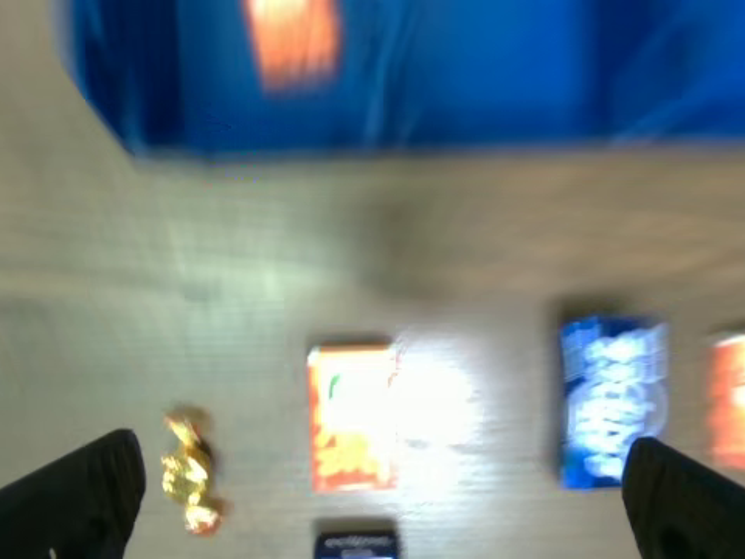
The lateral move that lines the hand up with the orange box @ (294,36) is 0.05 metres left.
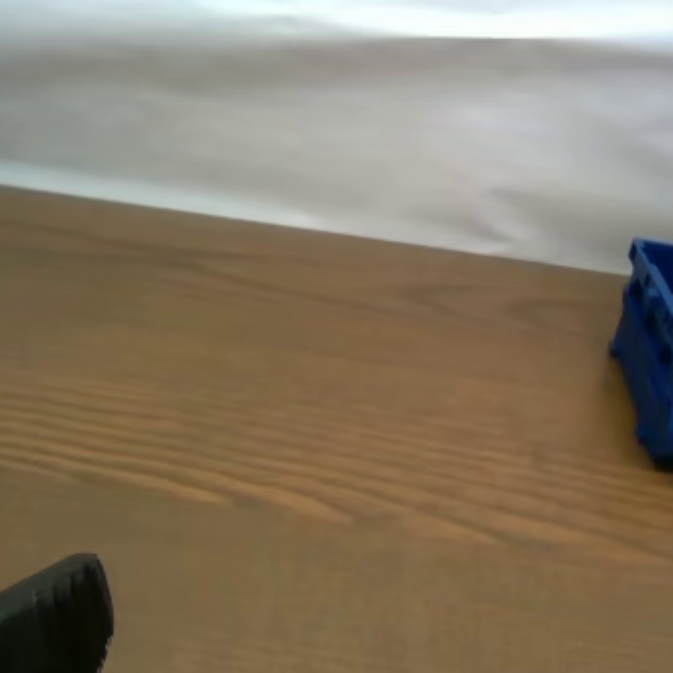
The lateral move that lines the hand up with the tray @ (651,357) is 0.12 metres right.
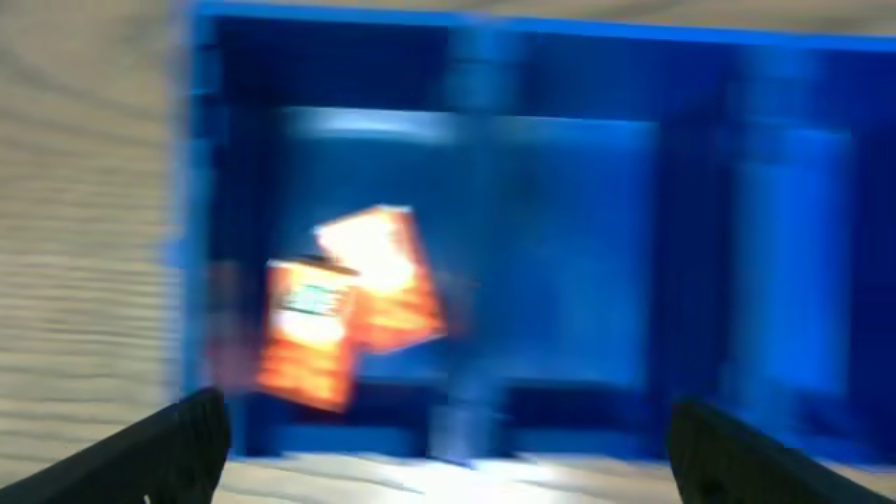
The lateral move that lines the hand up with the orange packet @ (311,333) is 0.06 metres left.
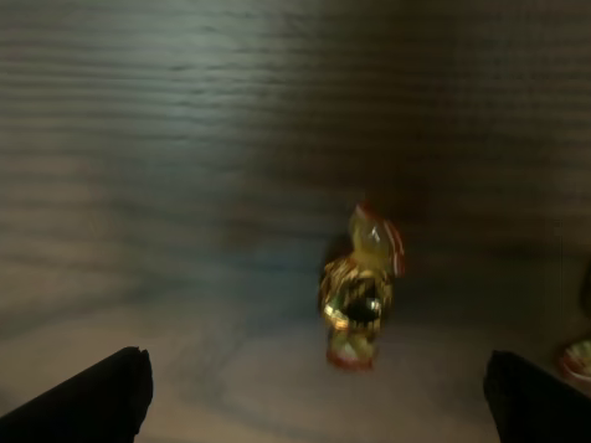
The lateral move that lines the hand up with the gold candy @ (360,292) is 0.01 metres right.
